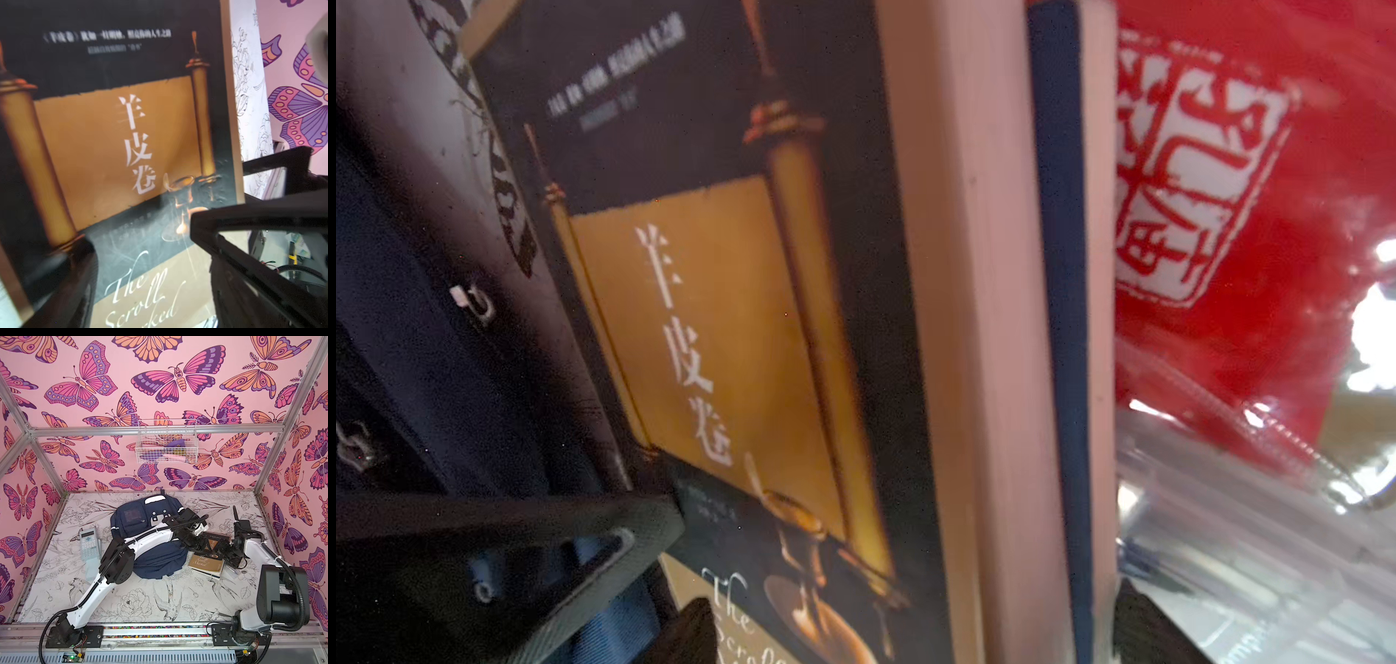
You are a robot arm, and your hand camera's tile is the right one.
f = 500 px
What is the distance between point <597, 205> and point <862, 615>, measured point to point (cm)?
10.0 cm
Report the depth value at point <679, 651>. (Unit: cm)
8.3 cm
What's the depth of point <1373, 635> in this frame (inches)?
3.6 in
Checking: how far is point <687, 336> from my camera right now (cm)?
10.7 cm
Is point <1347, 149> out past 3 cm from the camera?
yep
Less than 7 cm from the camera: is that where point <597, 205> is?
nope
